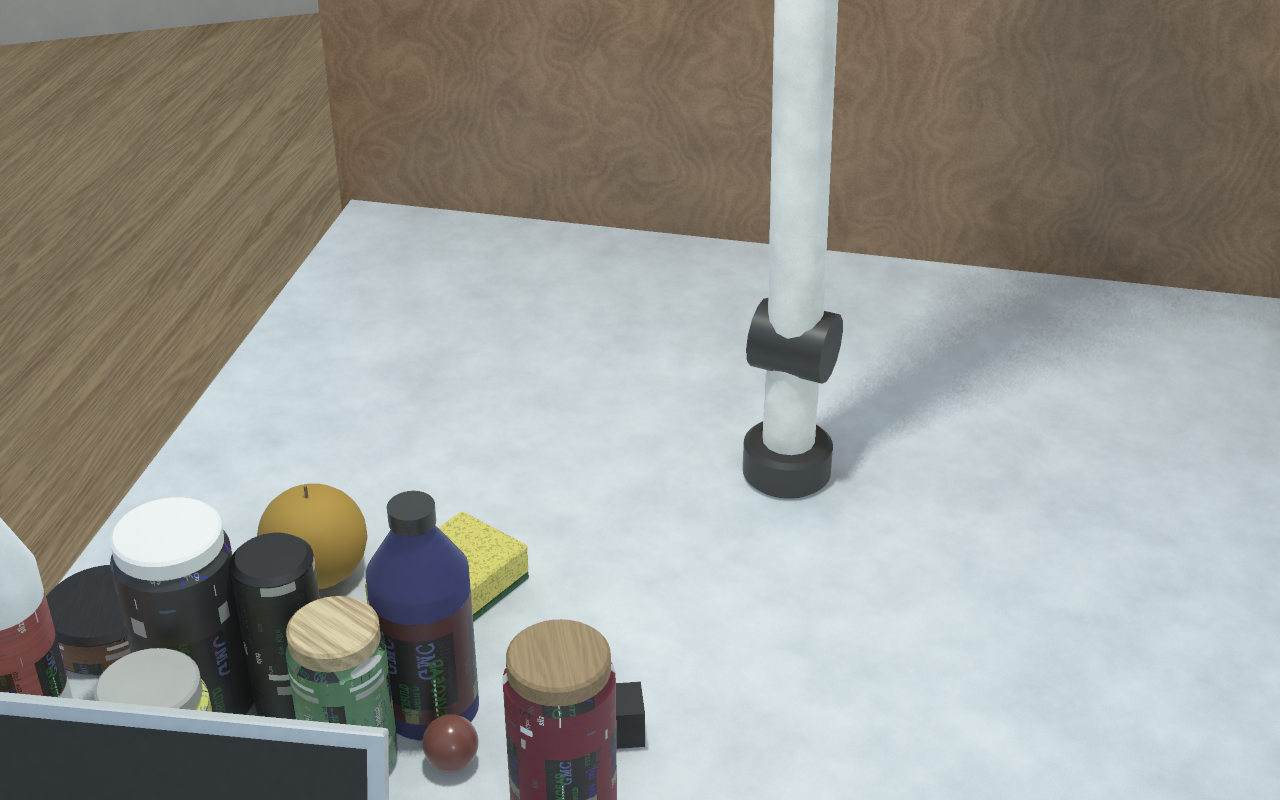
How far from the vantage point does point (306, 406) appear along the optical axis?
1430mm

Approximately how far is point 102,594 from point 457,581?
11.53 inches

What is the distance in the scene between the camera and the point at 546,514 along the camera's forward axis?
1.309 m

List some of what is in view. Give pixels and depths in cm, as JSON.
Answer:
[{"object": "ball", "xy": [450, 742], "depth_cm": 106.8}]

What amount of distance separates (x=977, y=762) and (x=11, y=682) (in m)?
0.624

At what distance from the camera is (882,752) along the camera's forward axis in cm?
110.3

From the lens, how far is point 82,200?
334.7 centimetres

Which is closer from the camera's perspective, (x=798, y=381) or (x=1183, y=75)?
(x=798, y=381)

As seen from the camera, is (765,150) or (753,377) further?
(765,150)

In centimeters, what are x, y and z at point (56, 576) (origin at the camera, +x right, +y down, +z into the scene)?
(-84.2, 25.5, 240.6)

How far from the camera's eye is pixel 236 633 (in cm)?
108.9

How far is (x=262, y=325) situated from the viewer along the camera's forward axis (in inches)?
60.49

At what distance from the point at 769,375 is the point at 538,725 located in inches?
16.07

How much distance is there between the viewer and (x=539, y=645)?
989 mm

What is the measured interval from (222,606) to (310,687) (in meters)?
0.090

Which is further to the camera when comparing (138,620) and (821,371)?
(821,371)

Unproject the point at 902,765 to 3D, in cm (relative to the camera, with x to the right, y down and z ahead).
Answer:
(17.2, 24.0, 109.4)

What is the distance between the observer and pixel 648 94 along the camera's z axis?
1.597m
